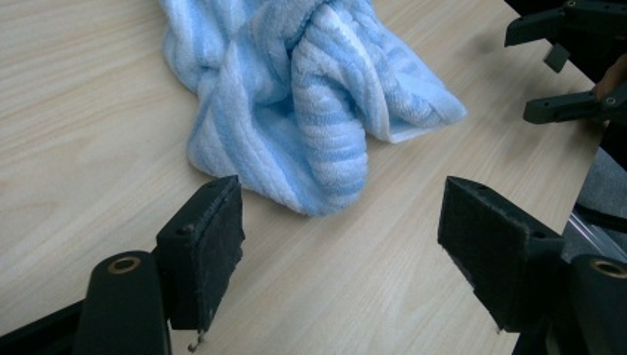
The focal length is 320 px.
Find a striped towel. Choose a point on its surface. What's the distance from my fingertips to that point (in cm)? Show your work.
Where the fingertips would meet: at (340, 199), depth ≈ 11.4 cm
Striped towel: at (303, 77), depth ≈ 14.1 cm
Ahead = object depth - fingertip depth = 14.1 - 11.4 = 2.7 cm
Right of the fingertips ≈ -1.4 cm
Down from the fingertips ≈ -5.1 cm
Total distance = √(ahead² + right² + down²) = √(2.7² + (-1.4)² + (-5.1)²) = 5.9 cm
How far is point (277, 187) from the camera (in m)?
0.163
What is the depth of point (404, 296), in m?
0.188
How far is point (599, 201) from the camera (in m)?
1.121
